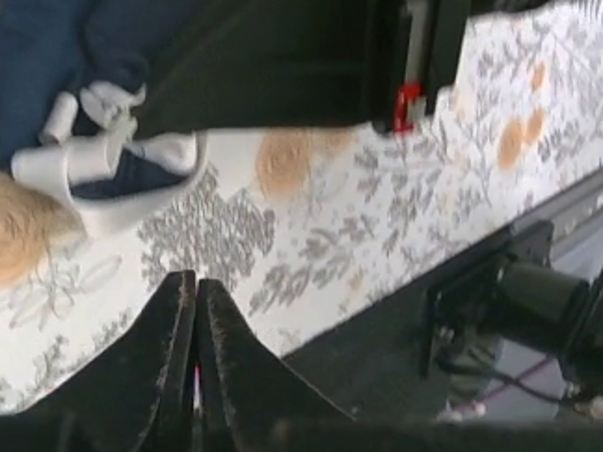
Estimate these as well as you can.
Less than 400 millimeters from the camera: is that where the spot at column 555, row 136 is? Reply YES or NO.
NO
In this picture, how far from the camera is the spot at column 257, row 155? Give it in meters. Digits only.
0.325
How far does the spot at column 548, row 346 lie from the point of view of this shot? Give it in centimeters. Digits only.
53.8
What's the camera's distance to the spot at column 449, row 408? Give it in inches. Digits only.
23.0
